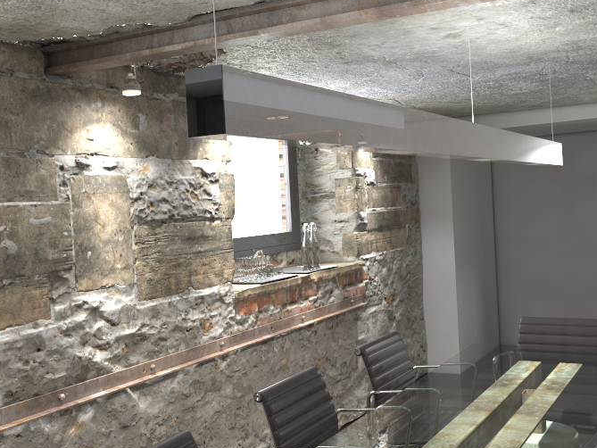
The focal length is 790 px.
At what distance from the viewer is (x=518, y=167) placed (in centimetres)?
775

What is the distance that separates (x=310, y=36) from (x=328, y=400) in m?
1.45

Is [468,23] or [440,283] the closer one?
[468,23]

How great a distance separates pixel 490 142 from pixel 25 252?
5.62 feet

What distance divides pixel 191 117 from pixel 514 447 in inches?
68.3

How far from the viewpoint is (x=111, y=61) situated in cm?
285

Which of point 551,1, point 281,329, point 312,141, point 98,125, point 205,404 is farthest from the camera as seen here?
point 281,329

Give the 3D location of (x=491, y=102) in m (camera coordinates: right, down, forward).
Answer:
(1.36, -0.87, 5.71)

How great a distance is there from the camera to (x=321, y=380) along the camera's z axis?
10.6 ft

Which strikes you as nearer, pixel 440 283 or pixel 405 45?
pixel 405 45

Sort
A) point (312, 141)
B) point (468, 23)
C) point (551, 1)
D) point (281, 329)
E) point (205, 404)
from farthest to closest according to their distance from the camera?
point (281, 329) → point (205, 404) → point (468, 23) → point (551, 1) → point (312, 141)

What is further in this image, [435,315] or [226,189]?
[435,315]

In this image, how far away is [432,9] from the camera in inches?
93.1

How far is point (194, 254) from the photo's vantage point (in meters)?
3.83

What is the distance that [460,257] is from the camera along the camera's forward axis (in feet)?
22.5

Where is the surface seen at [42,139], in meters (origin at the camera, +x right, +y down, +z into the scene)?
(-0.97, -0.32, 2.95)

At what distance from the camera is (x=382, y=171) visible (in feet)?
19.9

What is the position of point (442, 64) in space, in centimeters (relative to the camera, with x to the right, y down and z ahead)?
(70, -78, 393)

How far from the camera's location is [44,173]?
9.71 ft

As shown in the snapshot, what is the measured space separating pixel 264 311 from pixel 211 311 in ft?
1.74

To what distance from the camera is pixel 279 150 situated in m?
5.45

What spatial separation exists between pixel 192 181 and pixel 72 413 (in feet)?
4.14

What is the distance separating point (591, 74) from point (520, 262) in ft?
11.3
